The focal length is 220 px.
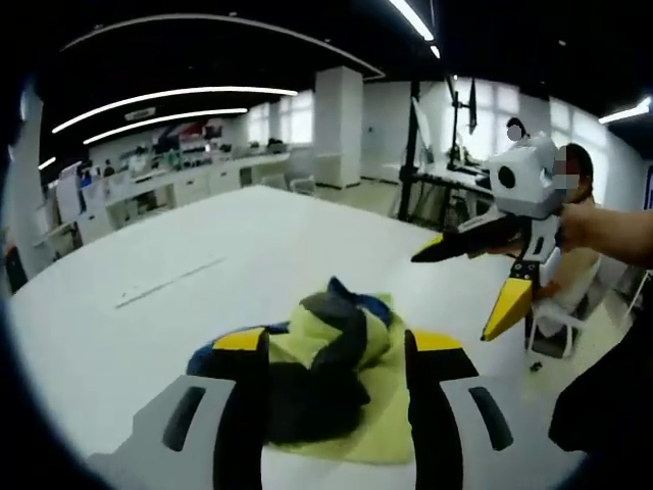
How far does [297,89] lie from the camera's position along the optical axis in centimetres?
476.0

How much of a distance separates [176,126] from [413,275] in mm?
6834

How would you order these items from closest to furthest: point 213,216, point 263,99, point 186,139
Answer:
point 213,216
point 186,139
point 263,99

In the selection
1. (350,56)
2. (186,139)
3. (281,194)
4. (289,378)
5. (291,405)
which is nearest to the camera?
(291,405)

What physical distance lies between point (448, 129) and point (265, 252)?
4.652m

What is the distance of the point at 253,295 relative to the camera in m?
0.324

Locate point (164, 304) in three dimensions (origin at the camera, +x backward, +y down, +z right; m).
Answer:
(-0.275, 0.112, -0.293)

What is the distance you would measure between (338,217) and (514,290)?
0.558 metres

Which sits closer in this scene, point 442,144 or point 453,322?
point 453,322

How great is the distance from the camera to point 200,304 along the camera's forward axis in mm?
290

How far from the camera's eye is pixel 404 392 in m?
0.180

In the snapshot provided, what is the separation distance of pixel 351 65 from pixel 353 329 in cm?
498.1

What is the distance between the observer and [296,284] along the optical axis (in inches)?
14.04

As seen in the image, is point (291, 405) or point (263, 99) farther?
point (263, 99)

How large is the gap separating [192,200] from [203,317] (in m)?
2.093

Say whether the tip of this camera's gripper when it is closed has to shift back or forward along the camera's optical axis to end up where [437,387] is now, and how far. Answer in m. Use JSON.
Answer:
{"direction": "back", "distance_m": 0.066}

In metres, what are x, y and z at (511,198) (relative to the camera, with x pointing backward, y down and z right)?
(-0.165, -0.042, 0.181)

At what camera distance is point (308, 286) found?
353 mm

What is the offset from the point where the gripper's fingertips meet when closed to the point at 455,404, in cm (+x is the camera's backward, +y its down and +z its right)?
(7.7, 0.4, 4.2)

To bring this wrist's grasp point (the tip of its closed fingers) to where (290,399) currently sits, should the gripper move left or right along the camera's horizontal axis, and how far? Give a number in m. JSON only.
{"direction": "left", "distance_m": 0.038}

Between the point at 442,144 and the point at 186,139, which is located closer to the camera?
the point at 442,144

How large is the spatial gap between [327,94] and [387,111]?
143.5 centimetres

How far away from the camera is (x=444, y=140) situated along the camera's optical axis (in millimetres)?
3776

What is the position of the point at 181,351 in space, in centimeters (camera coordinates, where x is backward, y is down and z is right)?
(-20.3, 14.8, -20.4)

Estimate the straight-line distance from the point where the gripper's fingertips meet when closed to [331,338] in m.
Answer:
0.075

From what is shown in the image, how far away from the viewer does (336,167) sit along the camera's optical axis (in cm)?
423.3

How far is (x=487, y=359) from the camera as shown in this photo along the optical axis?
198 mm
